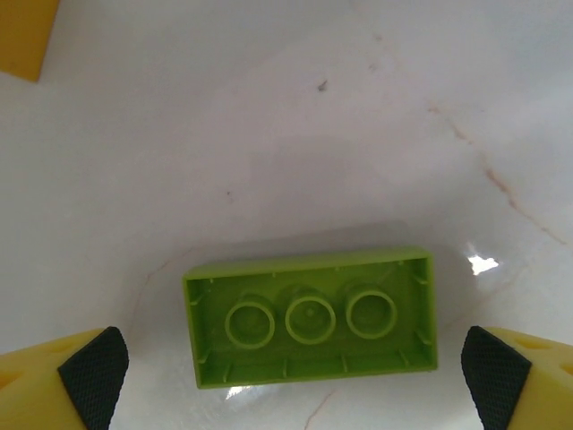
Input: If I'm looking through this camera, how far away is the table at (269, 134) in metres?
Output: About 0.099 m.
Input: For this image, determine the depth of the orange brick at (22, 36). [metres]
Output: About 0.089 m.
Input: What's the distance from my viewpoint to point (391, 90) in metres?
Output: About 0.097 m.
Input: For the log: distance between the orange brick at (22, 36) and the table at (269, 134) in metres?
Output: About 0.068 m.
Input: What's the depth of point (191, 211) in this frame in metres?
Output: About 0.102 m.
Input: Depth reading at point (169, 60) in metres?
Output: About 0.097 m.
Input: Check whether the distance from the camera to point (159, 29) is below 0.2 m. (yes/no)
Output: Yes.
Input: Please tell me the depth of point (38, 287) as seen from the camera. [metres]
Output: About 0.106 m.
